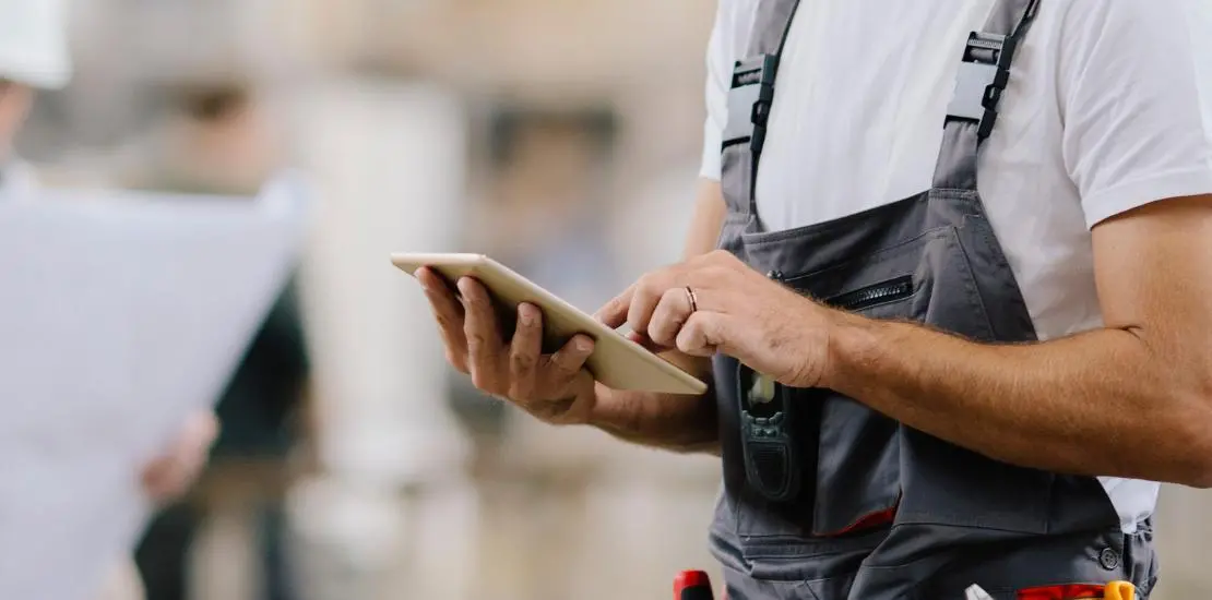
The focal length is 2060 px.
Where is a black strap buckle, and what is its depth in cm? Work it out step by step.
Position in the image: (982, 80)
Opposite edges: (978, 139), (993, 34)
Apparent span = √((993 - 978)² + (139 - 34)²) = 106 px
Physical span ≈ 6.8 cm
Distance = focal length · physical span / apparent span = 2060 · 6.8 / 106 = 132.2 cm
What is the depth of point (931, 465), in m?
1.33
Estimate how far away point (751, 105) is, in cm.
148.8
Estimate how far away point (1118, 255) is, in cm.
127.9
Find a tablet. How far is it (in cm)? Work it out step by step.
Position in the image: (561, 324)
Opposite edges: (396, 253), (702, 392)
Apparent span = √((702 - 396)² + (392 - 253)²) = 336 px
Physical span ≈ 21.5 cm
Distance = focal length · physical span / apparent span = 2060 · 21.5 / 336 = 131.8 cm
